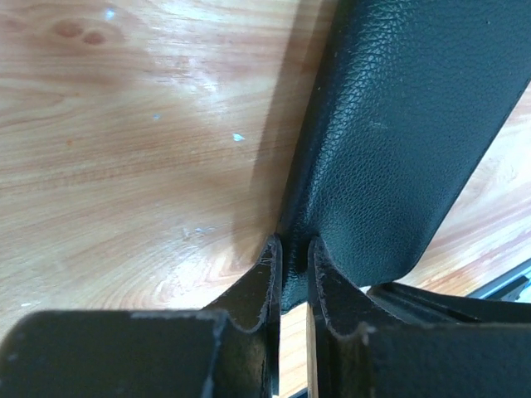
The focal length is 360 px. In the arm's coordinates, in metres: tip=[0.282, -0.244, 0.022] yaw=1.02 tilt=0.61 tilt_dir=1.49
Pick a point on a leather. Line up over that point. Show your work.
Leather: at (431, 62)
Going straight down, the gripper lands at: (276, 222)
Gap right in the picture ≈ 0.062 m
Gap up in the picture ≈ 0.066 m
Picture right, in the arm's axes = (cos(yaw), sin(yaw)) = (cos(1.02), sin(1.02)) = (0.523, 0.852)
Picture up, in the arm's axes = (-sin(yaw), cos(yaw)) = (-0.852, 0.523)
Move = gap right * picture right + gap up * picture up = 0.062 * (0.523, 0.852) + 0.066 * (-0.852, 0.523) = (-0.024, 0.087) m
Target = tip + move = (0.282, -0.244) + (-0.024, 0.087) = (0.258, -0.157) m
Length of the move = sqrt((-0.024)^2 + 0.087^2) = 0.090 m
Already lined up (within 0.02 m)? 0.090 >= 0.02, so no
